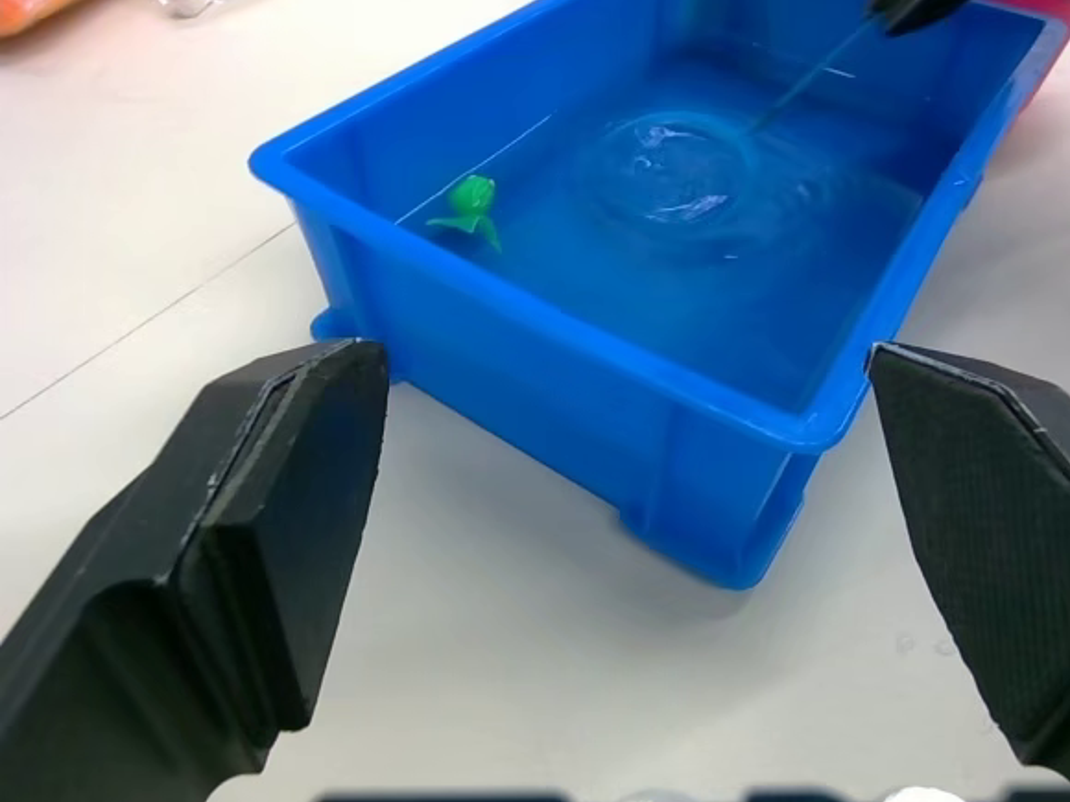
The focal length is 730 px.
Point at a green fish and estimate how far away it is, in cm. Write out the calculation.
Pixel: (473, 194)
Edges: (466, 231), (486, 178)
Size in the image = sqrt((486 - 466)^2 + (231 - 178)^2) = 57 px
Physical size ≈ 2.4 cm
Distance = focal length * physical size / size in the image = 730 * 2.4 / 57 = 30.7 cm
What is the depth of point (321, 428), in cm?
7.1
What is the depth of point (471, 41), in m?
0.27
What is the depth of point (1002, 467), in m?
0.07
